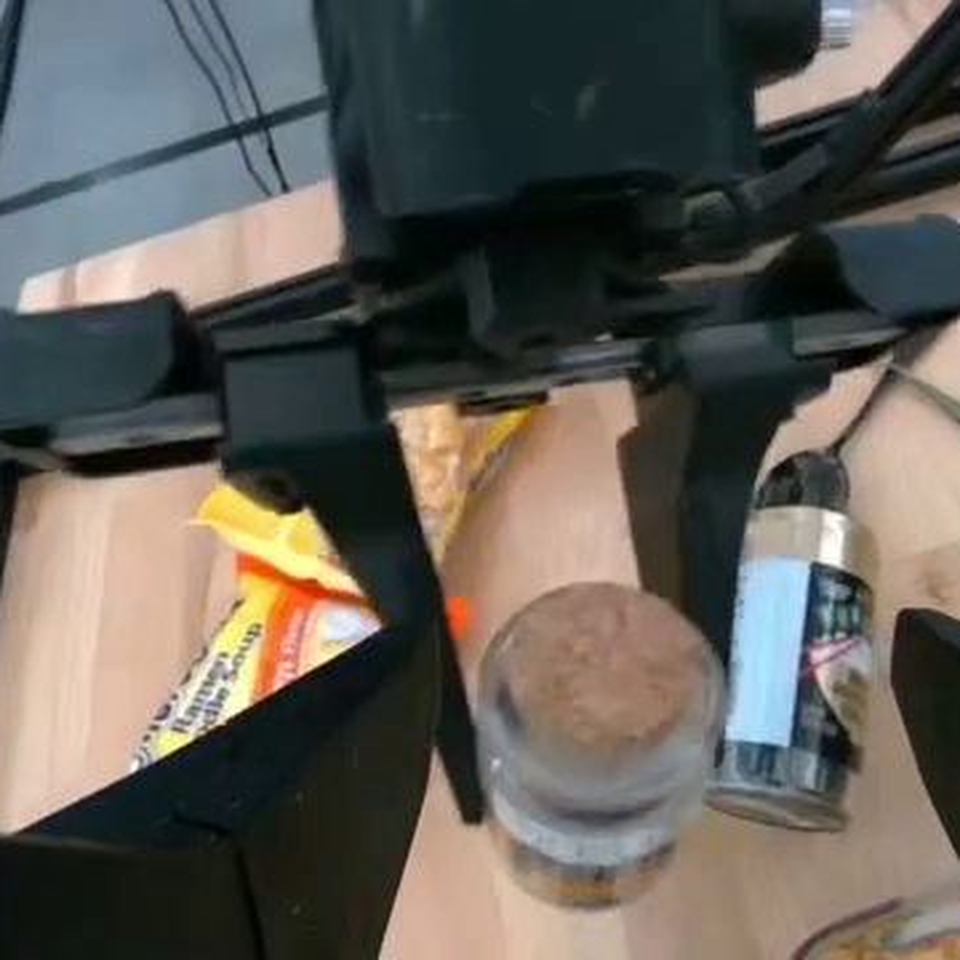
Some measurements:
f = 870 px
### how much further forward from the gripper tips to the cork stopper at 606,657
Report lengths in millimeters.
About 21 mm, forward only.

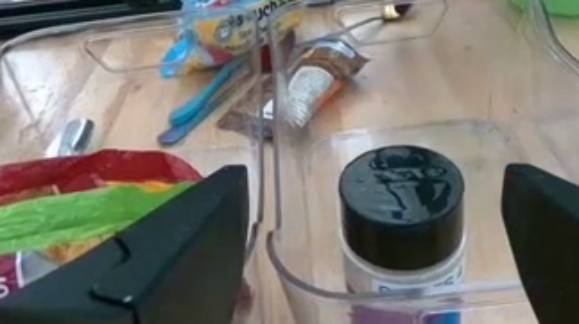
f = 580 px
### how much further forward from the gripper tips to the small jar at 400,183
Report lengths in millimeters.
About 85 mm, forward only.

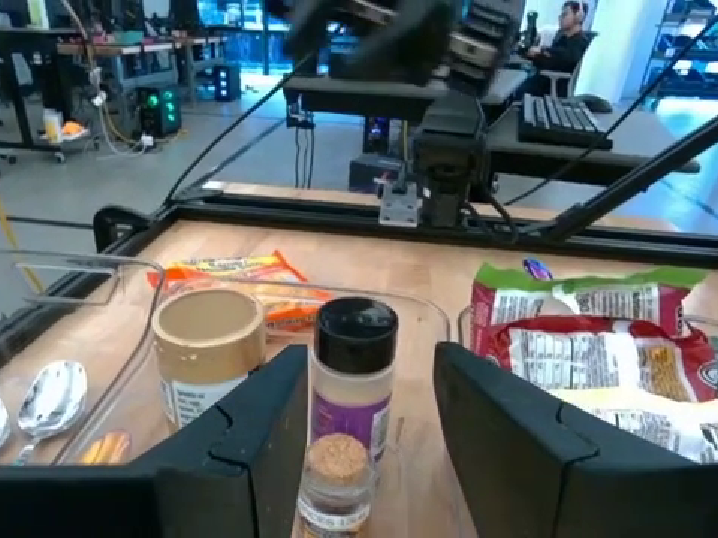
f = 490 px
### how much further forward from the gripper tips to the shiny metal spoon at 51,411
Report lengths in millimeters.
About 173 mm, forward only.

